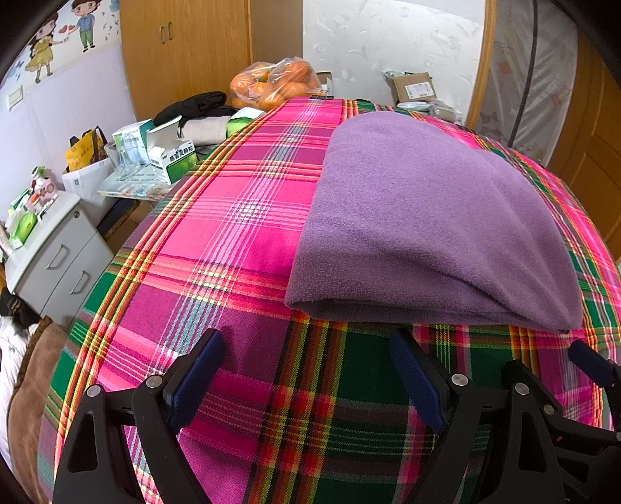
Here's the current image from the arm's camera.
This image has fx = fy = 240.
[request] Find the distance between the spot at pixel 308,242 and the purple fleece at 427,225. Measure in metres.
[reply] It's about 0.061 metres.
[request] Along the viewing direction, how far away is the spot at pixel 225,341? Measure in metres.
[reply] Its depth is about 0.118 metres.
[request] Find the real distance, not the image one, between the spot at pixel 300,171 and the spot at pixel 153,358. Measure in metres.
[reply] About 0.198 metres apart.
